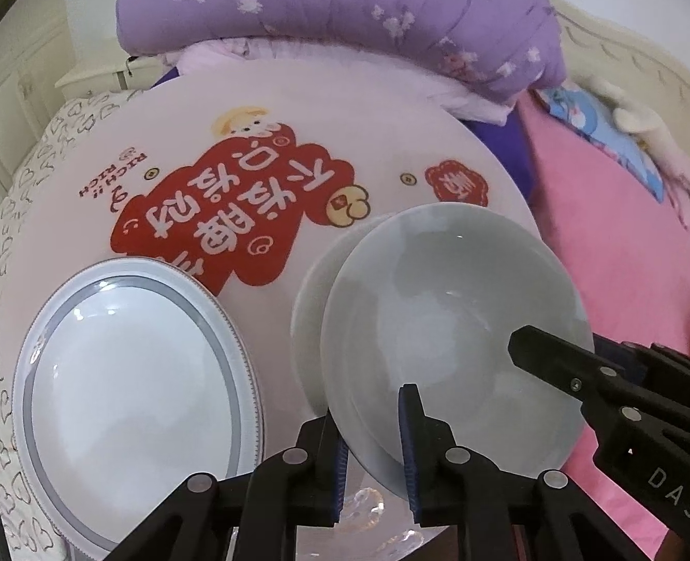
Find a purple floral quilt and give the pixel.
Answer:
(347, 8)

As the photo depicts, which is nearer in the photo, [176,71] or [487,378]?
[487,378]

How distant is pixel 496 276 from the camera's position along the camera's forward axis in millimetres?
144

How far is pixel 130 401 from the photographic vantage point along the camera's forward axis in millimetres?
179

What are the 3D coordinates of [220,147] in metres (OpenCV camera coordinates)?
(-0.129, -0.138, 0.298)

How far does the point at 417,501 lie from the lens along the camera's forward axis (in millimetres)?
63

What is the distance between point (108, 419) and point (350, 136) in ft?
1.114

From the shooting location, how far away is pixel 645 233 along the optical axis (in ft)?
2.004

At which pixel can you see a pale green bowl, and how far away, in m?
(450, 334), 0.146 m

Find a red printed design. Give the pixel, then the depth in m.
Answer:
(217,220), 0.257 m

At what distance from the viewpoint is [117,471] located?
6.14 inches

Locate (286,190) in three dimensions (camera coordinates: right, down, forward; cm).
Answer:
(-5.2, -8.0, 28.0)

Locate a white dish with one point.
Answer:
(316,324)

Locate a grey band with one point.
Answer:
(236, 417)

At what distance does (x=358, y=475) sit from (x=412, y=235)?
0.505 ft

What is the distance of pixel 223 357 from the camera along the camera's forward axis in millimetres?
186

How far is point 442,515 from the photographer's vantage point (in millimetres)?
59

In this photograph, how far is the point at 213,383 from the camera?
18.6 cm

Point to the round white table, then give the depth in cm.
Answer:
[321,148], 31.1 cm

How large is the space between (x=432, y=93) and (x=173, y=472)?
2.453ft

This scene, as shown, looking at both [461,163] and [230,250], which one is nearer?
[230,250]

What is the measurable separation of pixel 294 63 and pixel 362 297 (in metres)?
0.431

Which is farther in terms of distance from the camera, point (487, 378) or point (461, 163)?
point (461, 163)
